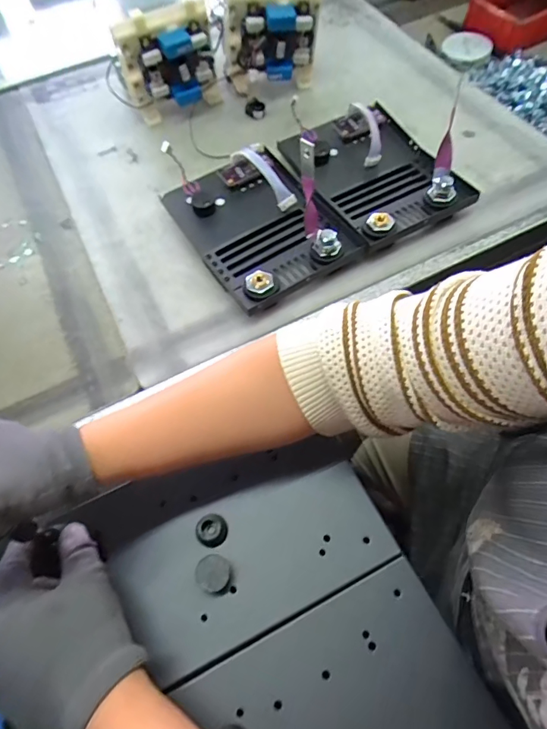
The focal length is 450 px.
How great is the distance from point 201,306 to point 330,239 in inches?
6.07

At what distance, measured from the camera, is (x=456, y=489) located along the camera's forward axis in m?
0.524

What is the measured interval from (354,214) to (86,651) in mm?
486

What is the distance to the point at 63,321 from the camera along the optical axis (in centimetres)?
49.3

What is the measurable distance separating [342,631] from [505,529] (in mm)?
134

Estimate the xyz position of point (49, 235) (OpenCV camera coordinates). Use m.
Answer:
(-0.277, -0.160, 0.558)

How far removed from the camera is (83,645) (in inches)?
10.81

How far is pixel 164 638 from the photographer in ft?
1.060

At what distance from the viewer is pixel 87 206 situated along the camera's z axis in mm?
579

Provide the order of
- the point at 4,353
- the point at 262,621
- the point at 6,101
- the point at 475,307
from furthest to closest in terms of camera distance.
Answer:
the point at 6,101 > the point at 4,353 > the point at 262,621 > the point at 475,307

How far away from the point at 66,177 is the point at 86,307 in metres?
0.226

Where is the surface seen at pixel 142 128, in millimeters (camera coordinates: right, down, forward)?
(-188, -340, 650)

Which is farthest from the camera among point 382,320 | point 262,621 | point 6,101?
point 6,101

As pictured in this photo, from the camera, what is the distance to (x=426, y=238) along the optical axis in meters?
0.518

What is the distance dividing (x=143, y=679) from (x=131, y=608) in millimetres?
63

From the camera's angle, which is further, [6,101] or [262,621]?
[6,101]

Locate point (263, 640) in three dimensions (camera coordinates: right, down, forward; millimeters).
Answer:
(-7, 194, 317)

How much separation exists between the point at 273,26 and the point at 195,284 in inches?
15.62

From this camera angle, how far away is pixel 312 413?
320 millimetres

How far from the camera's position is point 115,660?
0.905 ft

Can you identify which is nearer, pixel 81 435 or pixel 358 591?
pixel 81 435

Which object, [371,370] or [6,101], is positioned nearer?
[371,370]

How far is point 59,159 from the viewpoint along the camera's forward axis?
62.6cm
